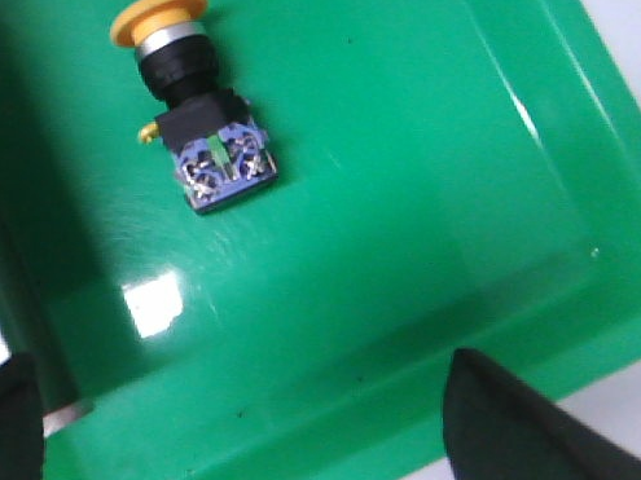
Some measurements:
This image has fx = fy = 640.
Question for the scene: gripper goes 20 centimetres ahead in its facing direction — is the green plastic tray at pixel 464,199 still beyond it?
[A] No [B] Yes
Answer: A
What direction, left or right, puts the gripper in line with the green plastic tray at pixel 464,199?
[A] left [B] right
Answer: B
